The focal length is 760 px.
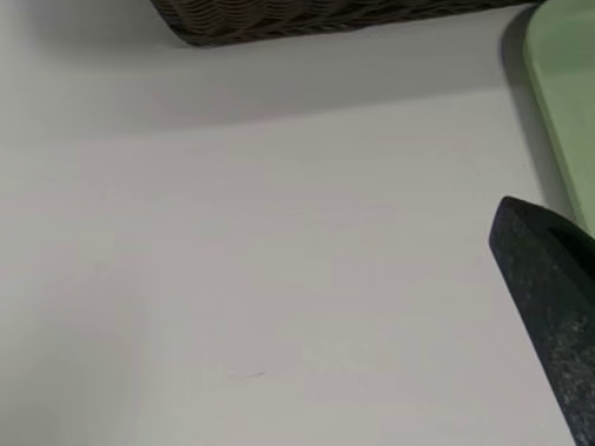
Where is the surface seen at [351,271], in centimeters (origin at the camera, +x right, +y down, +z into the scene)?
(2.3, 2.2, 35.5)

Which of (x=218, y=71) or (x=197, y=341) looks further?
(x=218, y=71)

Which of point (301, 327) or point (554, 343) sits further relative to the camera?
point (301, 327)

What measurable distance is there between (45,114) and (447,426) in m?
0.248

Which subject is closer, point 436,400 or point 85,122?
point 436,400

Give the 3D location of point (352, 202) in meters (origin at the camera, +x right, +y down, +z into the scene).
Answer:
(0.024, -0.009, 0.370)

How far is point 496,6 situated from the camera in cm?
41.7

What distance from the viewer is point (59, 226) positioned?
360mm

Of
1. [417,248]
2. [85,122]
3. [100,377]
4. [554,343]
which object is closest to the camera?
[554,343]

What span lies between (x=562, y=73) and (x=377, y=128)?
0.093m

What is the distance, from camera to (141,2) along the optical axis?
422 mm

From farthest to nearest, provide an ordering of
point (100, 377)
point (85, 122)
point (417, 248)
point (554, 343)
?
point (85, 122) > point (417, 248) > point (100, 377) > point (554, 343)

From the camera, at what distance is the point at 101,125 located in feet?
1.268

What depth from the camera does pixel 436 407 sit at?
1.079 feet

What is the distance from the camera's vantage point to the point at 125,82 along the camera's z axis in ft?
1.308

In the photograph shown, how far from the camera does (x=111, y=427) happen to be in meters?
0.319

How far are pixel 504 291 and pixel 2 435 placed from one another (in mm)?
229

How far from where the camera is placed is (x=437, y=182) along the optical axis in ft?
1.232

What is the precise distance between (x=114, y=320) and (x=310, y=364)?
90 mm

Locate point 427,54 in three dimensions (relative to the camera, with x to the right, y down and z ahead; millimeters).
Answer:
(63, -86, 408)

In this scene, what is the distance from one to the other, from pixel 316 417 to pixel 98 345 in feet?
0.332

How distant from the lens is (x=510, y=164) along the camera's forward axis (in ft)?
1.250

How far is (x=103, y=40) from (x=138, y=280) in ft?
0.478
